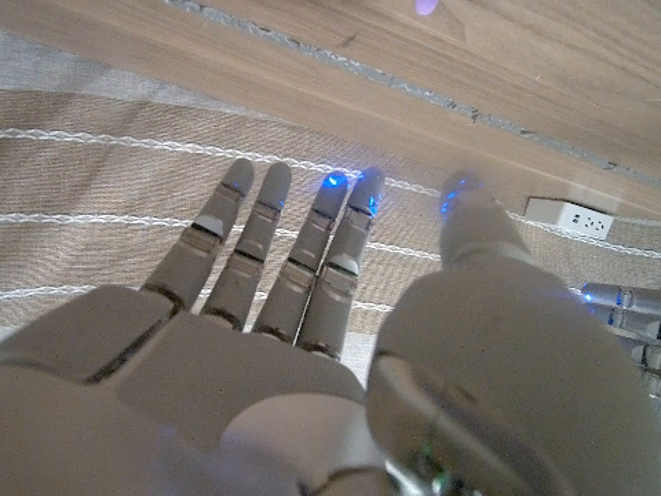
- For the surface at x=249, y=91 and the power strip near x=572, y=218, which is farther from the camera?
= power strip near x=572, y=218
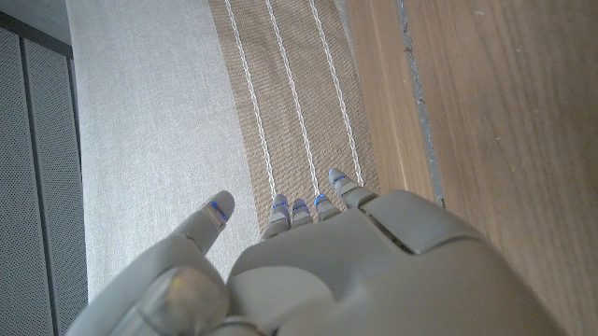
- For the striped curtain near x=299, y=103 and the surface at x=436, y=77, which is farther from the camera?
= striped curtain near x=299, y=103
